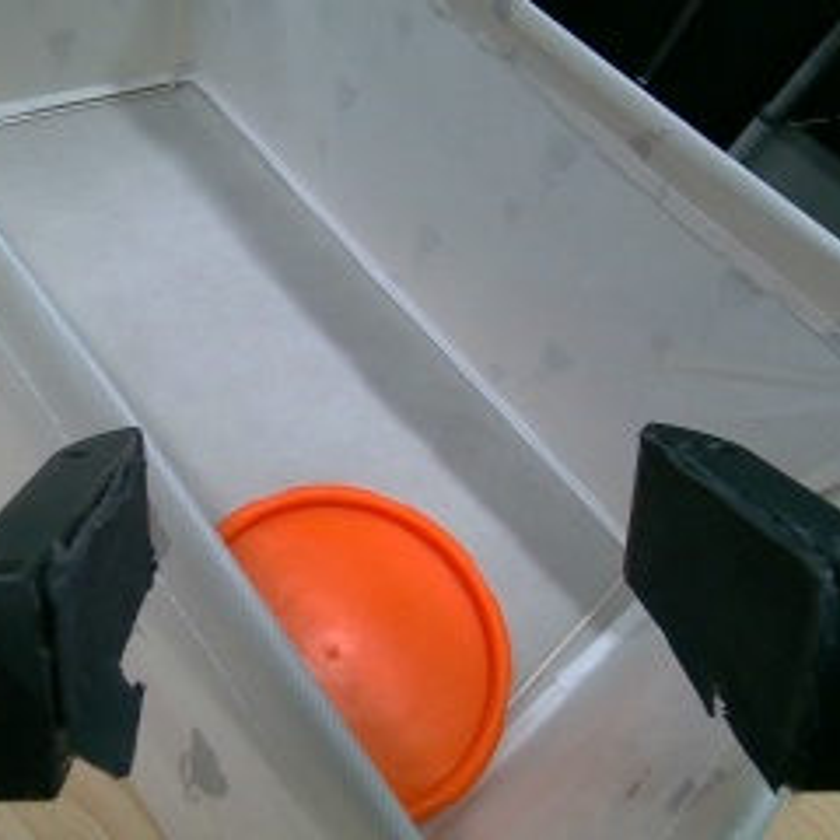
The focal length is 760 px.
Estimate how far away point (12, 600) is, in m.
0.065
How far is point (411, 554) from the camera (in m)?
0.357
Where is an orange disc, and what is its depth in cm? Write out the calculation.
Position in the image: (383, 642)
Edges: (306, 489), (489, 758)
Size in the image = sqrt((489 - 306)^2 + (758 - 489)^2) = 325 px
Actual size: about 13.9 cm
Distance = focal length * actual size / size in the image = 760 * 13.9 / 325 = 32.5 cm
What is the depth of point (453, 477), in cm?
41.2
